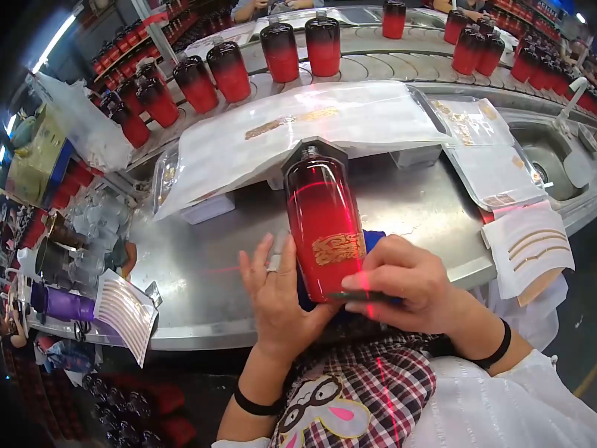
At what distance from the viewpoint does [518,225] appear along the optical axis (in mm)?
288

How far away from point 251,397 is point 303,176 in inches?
11.41

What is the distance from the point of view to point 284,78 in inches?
20.02

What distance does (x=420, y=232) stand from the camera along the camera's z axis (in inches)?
13.28

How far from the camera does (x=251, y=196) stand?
627mm

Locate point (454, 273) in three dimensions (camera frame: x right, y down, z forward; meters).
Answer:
(0.246, 0.078, 0.297)

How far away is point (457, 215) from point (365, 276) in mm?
282

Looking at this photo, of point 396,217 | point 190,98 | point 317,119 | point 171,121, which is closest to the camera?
point 396,217

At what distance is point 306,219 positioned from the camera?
0.27m

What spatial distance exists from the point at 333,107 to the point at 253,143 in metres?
0.17

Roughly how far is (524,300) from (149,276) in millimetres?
741

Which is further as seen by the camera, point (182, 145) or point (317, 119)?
point (182, 145)

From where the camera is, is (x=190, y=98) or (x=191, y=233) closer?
(x=191, y=233)

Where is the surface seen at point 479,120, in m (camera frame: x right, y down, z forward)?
(0.461, -0.287, 0.419)

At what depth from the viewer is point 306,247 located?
0.864 ft

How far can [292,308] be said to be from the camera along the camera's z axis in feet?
0.76

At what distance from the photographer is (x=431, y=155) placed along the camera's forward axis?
36.0 centimetres

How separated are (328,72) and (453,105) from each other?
1.125ft

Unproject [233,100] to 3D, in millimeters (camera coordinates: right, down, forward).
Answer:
(-181, -327, 529)

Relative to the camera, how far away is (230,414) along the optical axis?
23.1cm

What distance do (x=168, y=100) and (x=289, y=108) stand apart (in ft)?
1.23

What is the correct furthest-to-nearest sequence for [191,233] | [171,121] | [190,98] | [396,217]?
[171,121], [190,98], [191,233], [396,217]
